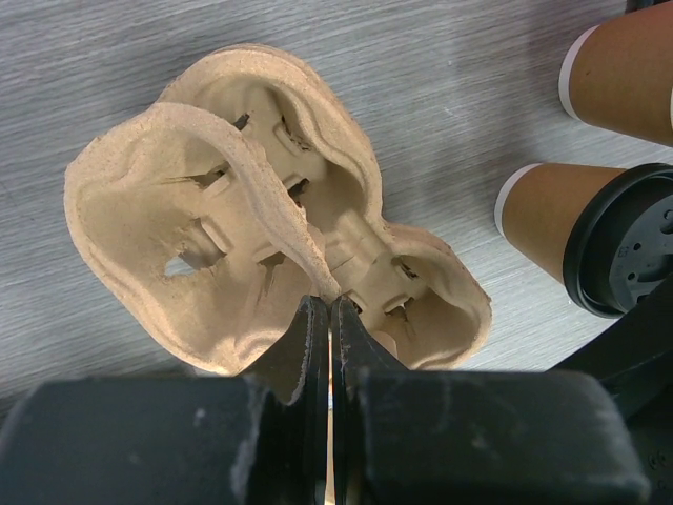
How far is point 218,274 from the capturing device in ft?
0.606

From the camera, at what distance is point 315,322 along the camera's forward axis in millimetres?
114

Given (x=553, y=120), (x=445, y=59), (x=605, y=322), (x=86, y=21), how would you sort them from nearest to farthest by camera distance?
(x=86, y=21) < (x=445, y=59) < (x=553, y=120) < (x=605, y=322)

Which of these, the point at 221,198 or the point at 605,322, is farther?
the point at 605,322

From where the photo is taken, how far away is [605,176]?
0.730 feet

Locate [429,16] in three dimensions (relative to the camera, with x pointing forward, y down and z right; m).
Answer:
(0.236, -0.138, 0.053)

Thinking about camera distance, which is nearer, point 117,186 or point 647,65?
point 117,186

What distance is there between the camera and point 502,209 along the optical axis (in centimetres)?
29.0

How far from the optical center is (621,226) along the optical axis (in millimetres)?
202

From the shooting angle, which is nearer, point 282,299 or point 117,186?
point 117,186

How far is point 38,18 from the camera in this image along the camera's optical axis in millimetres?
190

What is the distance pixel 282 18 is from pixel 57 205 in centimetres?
15.7

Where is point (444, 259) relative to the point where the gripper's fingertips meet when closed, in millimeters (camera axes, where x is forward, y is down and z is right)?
(41, -16, 52)

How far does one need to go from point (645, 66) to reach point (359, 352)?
0.738 feet

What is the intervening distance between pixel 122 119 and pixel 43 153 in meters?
0.043

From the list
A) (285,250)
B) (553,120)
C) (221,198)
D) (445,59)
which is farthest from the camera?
(553,120)

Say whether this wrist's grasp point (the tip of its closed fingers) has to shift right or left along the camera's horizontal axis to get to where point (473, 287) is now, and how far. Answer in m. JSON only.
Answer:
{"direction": "right", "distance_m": 0.069}

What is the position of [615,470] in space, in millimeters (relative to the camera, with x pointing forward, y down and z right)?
(30, 16, 20)

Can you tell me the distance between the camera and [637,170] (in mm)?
208

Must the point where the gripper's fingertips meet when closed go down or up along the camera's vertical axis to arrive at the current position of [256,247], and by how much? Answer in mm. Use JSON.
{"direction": "up", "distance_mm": 21}

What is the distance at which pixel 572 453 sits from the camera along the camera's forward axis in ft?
0.100

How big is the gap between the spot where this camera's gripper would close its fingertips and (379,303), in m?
0.075

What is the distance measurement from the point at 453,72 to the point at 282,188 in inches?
6.83

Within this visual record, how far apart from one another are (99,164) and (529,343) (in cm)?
35.5

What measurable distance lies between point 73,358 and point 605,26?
15.22 inches

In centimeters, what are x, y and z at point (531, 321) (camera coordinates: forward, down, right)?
(35.4, 5.7, 16.7)

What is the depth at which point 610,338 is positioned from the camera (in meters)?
0.154
